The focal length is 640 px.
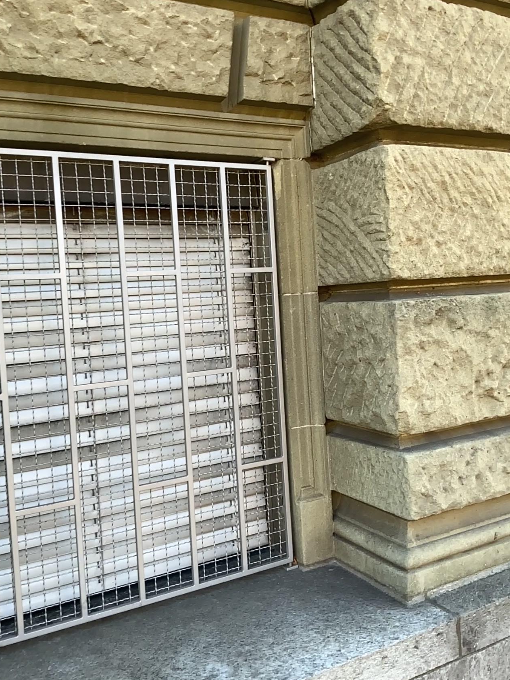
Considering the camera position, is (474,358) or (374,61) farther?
(474,358)

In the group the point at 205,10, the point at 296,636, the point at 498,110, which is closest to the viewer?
the point at 296,636

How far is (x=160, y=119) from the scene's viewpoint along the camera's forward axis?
6.96ft

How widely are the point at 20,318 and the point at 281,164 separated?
1063mm

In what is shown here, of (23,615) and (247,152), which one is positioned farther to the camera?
(247,152)

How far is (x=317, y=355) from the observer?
240cm

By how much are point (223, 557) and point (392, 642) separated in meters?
0.74

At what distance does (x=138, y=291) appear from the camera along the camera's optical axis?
7.53ft

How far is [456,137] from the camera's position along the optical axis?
7.24 feet

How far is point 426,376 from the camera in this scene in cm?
212

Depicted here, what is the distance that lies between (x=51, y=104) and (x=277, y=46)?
829 mm

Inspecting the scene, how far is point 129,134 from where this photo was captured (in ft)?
6.88

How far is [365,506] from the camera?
7.68 ft

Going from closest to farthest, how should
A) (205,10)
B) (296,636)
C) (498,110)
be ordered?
(296,636) < (205,10) < (498,110)

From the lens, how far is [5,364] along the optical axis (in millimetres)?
2066

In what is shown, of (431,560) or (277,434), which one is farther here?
(277,434)

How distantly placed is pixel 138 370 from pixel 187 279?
37 cm

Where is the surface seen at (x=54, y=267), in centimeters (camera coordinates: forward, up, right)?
(214, 24, -67)

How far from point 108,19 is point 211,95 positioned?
1.32 feet

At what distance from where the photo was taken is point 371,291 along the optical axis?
2.26 m

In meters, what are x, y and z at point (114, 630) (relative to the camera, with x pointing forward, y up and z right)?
(2.05, -0.91, -0.44)

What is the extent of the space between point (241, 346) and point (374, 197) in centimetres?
74

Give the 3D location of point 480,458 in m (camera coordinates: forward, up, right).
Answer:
(2.21, -0.41, 0.77)
